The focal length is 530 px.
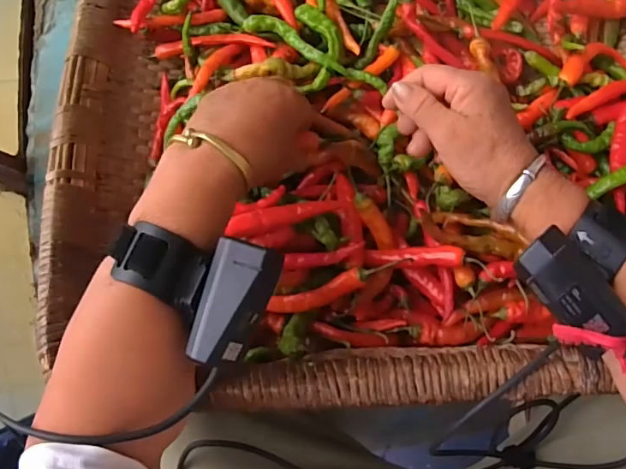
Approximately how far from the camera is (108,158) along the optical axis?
1.354 ft

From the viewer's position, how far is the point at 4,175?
0.84 m

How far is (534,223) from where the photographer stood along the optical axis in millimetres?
287

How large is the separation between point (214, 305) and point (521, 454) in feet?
0.95

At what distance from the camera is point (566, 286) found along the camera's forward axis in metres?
0.24

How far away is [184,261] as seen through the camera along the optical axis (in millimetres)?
287

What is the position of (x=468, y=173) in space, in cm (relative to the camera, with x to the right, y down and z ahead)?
(9.1, -3.7, 30.0)

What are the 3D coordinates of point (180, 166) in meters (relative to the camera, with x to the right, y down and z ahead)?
(-0.075, -0.040, 0.294)

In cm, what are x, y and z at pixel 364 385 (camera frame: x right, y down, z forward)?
(3.1, 9.1, 31.1)

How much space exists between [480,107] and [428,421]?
1.784 ft

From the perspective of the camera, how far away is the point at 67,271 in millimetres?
347

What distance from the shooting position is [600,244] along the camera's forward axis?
0.27 metres

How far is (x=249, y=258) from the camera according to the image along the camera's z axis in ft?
0.89

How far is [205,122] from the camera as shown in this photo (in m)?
0.31

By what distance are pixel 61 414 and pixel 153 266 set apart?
9.7cm
